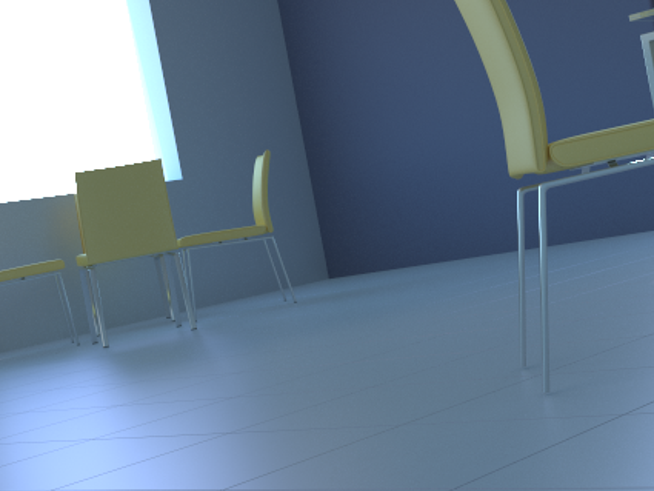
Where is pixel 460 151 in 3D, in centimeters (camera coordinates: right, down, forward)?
(73, -51, 743)

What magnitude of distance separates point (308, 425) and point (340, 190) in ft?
19.5

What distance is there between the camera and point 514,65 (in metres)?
2.03

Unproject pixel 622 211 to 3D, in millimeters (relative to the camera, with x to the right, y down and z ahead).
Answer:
(1483, -170, 6767)

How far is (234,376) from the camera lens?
326cm

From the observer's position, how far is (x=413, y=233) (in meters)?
7.75

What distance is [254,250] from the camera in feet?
25.8

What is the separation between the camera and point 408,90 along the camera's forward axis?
7.63m

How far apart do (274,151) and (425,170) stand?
0.98 metres

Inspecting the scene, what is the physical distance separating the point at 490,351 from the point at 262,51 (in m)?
5.57

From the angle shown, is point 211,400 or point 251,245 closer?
point 211,400

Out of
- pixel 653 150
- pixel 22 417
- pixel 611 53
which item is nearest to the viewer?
pixel 653 150

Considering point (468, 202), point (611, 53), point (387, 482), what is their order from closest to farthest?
point (387, 482)
point (611, 53)
point (468, 202)

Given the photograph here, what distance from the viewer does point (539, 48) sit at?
698 centimetres

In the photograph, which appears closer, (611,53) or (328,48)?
(611,53)

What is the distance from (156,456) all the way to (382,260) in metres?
5.80

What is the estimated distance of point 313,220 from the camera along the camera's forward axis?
8.23 metres

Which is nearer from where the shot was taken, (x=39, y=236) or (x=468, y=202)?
(x=39, y=236)

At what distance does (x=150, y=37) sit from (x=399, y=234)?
5.82ft

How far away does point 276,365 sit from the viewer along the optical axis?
3.33 metres

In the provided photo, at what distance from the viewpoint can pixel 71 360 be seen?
5.01 meters

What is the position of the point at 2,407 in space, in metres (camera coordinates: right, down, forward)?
(-0.84, 0.42, 3.62)

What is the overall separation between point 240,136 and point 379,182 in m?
0.84
